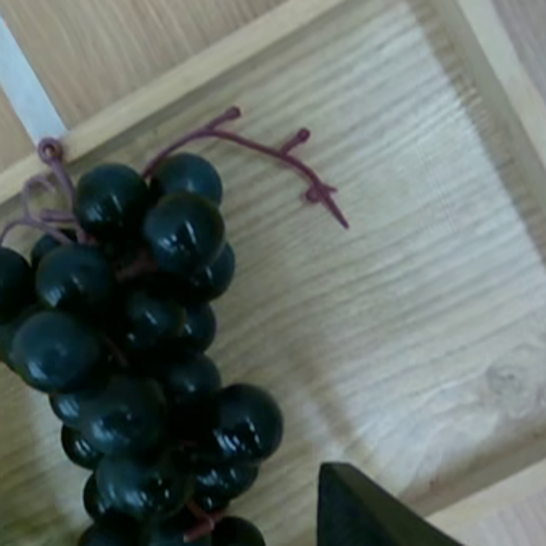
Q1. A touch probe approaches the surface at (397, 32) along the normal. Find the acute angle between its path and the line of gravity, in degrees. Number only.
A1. 1

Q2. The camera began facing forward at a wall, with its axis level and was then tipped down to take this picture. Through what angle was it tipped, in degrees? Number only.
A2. 88

